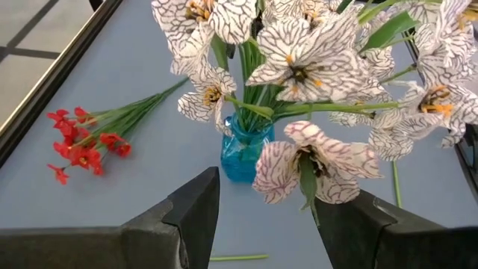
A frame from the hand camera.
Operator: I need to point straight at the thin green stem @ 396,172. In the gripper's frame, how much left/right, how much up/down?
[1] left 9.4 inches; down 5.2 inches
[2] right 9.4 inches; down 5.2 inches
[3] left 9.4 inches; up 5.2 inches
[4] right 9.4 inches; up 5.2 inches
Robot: 2
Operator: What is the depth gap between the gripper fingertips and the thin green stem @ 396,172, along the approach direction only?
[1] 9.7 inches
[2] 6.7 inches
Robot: 1
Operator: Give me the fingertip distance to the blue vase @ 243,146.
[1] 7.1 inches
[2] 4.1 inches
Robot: 1
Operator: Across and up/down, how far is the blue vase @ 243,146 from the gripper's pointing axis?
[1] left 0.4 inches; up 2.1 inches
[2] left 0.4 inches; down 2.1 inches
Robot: 2
